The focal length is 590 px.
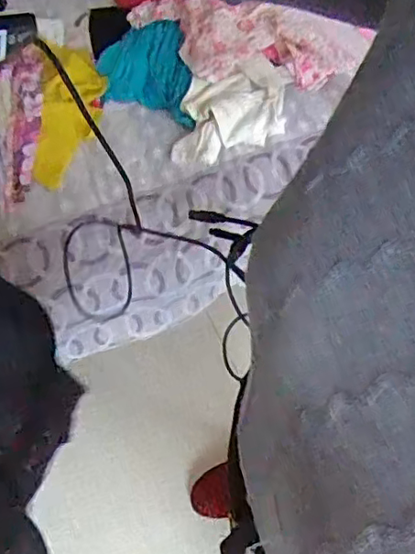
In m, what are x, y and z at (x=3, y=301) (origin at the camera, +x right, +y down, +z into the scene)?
(-0.344, 0.041, 1.036)

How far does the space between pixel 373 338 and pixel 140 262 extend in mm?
841

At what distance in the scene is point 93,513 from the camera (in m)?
1.285

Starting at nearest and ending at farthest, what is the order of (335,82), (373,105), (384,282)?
(384,282)
(373,105)
(335,82)

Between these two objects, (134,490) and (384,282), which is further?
(134,490)

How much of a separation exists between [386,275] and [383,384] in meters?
0.038

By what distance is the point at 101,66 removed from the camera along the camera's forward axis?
1.235 meters

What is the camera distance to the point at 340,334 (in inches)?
8.42

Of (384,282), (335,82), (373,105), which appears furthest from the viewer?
(335,82)

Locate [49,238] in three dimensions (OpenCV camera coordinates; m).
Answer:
(-0.270, -0.067, 1.042)

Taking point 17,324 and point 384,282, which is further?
point 17,324

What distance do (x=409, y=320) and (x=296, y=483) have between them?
0.259ft

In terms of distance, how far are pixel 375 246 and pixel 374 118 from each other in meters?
0.054

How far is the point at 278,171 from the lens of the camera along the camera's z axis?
109.8 centimetres

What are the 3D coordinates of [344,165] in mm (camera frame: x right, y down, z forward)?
(55, -45, 231)

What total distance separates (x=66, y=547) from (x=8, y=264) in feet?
2.039

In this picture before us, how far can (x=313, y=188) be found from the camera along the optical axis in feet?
0.783

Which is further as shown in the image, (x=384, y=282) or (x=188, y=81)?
(x=188, y=81)

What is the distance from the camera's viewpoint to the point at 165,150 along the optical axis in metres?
1.134

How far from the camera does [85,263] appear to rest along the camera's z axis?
1.023 meters

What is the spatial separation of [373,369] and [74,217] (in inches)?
36.29

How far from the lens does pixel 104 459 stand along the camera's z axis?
131.8 centimetres

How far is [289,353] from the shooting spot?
229mm
